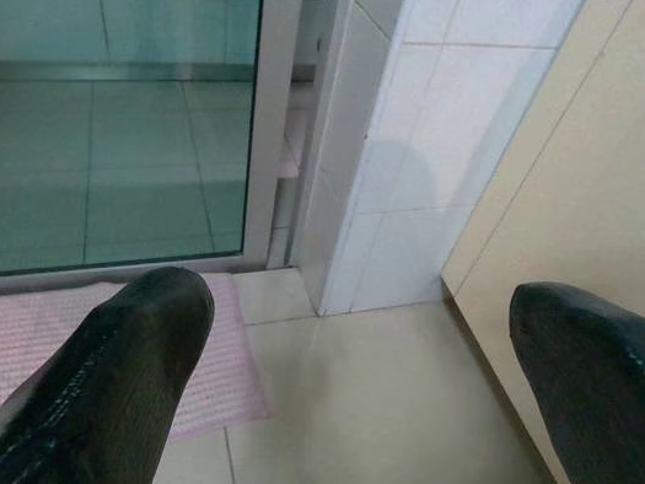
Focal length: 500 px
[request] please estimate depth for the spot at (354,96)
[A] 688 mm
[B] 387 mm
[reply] [A]
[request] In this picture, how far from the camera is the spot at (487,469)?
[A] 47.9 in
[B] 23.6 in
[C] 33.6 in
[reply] [C]
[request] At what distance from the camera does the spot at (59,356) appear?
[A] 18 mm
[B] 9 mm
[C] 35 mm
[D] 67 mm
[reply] [D]
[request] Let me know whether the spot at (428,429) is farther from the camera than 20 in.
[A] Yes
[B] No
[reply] [A]
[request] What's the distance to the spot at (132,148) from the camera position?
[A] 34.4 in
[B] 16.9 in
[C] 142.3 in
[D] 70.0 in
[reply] [A]
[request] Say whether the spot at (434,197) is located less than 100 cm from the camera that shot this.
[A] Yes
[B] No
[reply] [A]
